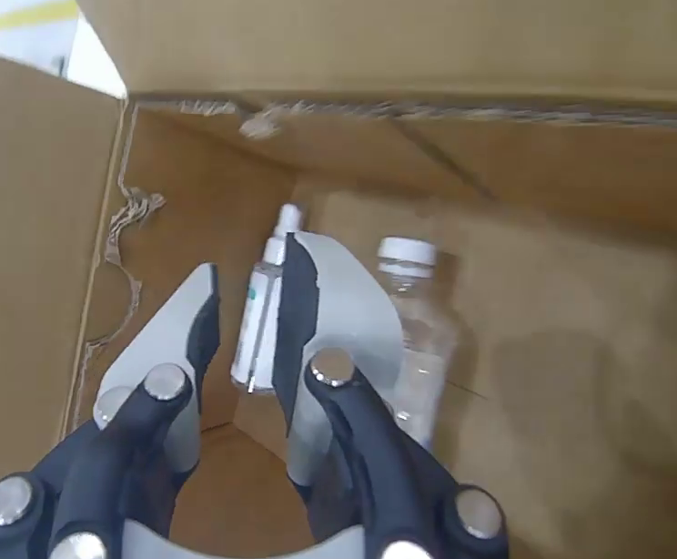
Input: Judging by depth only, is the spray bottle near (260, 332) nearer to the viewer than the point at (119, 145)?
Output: nope
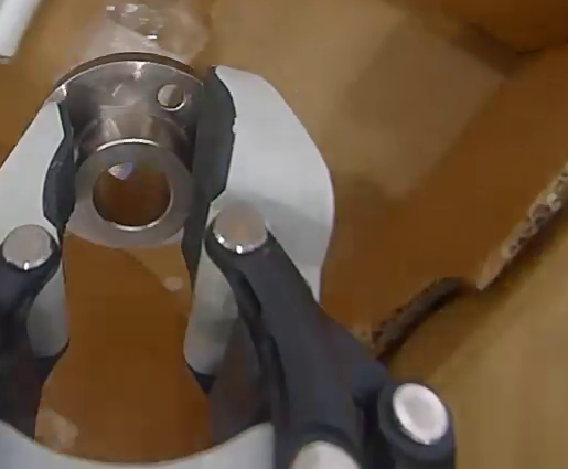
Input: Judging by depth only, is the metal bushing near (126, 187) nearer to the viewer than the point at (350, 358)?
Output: nope
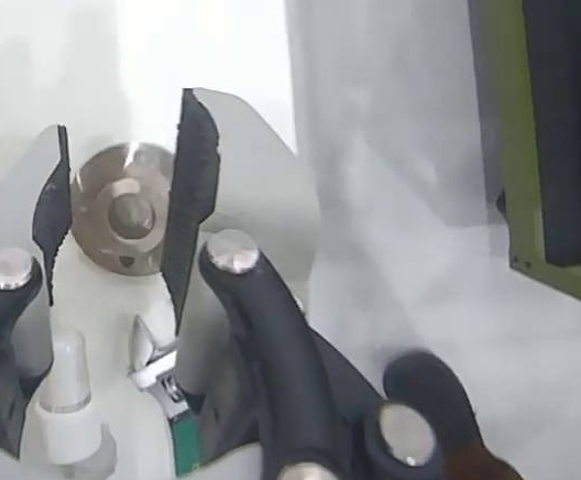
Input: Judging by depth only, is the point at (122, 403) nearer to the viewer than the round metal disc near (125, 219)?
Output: nope
